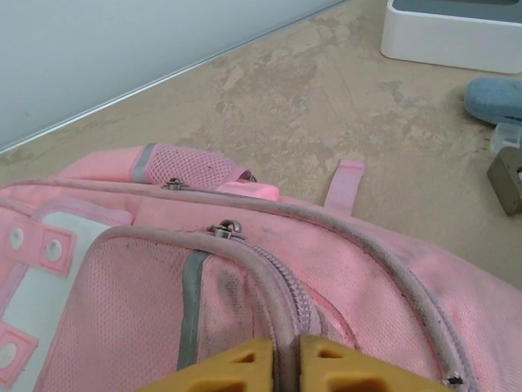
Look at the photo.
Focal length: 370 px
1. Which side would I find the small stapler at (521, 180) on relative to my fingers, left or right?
Right.
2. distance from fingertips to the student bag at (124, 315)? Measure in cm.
~6.6 cm.
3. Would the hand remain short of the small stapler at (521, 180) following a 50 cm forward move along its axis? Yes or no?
No.
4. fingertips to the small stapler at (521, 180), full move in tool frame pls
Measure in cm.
Right 21.2 cm; down 4.2 cm; forward 24.1 cm.
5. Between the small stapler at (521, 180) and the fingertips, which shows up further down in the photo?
The fingertips.
